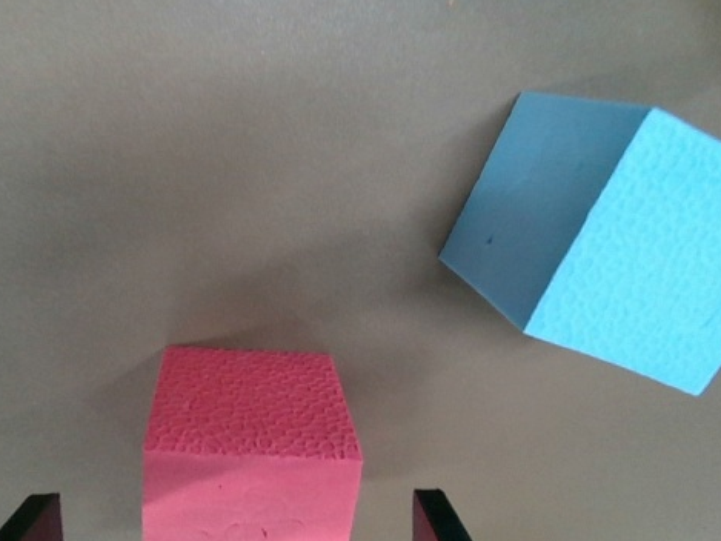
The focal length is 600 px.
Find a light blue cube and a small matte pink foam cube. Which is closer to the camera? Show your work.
Light blue cube: pixel (609, 229), depth ≈ 14.2 cm
Small matte pink foam cube: pixel (251, 444), depth ≈ 16.4 cm
Comparison: 14.2 < 16.4
Closer to the camera: light blue cube
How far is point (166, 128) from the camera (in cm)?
18.3
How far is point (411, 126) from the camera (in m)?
0.189
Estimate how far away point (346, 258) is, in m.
0.203
